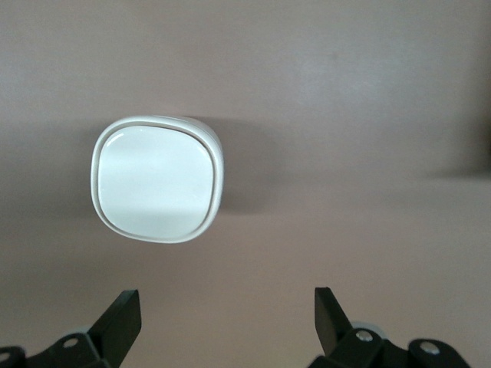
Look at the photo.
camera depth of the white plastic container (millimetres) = 295
